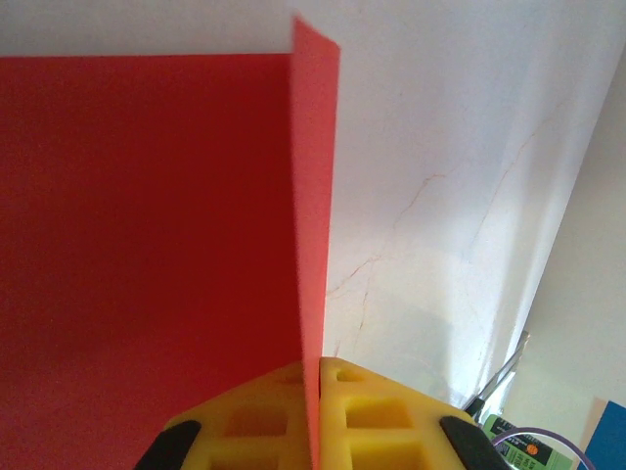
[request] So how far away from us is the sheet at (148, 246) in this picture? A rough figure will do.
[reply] 9 cm
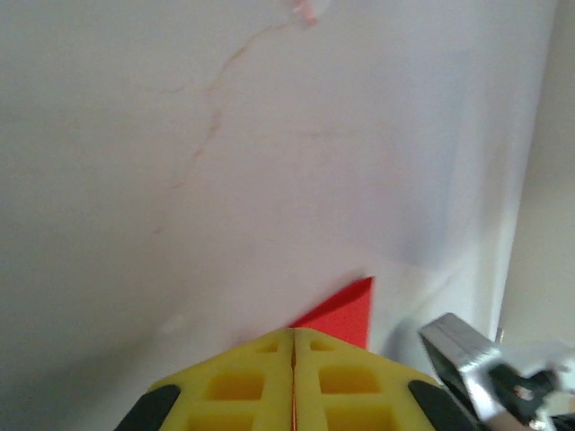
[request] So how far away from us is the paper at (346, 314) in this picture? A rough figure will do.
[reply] 16 cm
